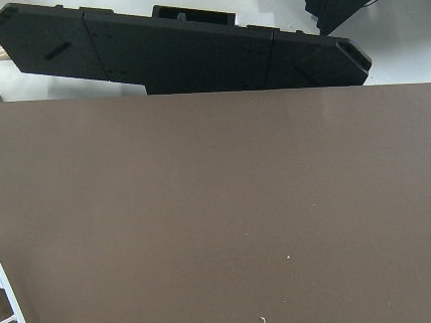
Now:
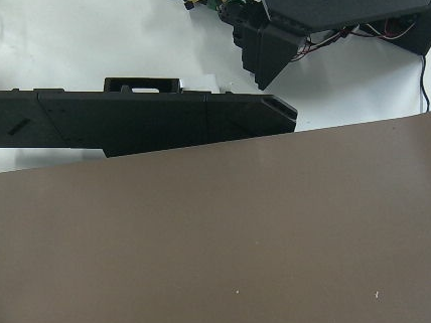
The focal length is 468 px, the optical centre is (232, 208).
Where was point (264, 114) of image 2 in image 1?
[335, 61]
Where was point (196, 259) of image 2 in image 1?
[246, 216]
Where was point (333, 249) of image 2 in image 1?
[398, 220]
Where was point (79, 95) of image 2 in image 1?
[129, 19]
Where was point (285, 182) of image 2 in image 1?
[350, 141]
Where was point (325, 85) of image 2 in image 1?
[394, 37]
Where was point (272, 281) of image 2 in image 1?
[327, 249]
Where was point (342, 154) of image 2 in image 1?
[417, 115]
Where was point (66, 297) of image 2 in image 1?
[102, 244]
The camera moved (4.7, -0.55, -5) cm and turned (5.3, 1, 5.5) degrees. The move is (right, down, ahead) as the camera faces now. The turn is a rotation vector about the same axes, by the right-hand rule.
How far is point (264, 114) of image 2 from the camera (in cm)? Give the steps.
Same point in image 1: (335, 61)
Lens distortion: small
Without the rotation = (335, 61) rotated by (-5.3, -1, -5.5) degrees = (312, 99)
Parallax in x = 312 - 264 = 48 px
Pixels from centre = 312 - 232 = 80 px
Depth = (focal length * move right - pixels from centre * move ahead) / parallax = (468 * 4.7 - 80 * (-5)) / 48 = (2199.6 - (-400)) / 48 = 2599.6 / 48 = 54.2 cm
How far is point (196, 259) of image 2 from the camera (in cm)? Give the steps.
Same point in image 1: (246, 216)
Lens distortion: small
Without the rotation = (246, 216) rotated by (-5.3, -1, -5.5) degrees = (241, 258)
Parallax in x = 241 - 196 = 45 px
Pixels from centre = 241 - 232 = 9 px
Depth = (focal length * move right - pixels from centre * move ahead) / parallax = (468 * 4.7 - 9 * (-5)) / 45 = (2199.6 - (-45)) / 45 = 2244.6 / 45 = 49.9 cm
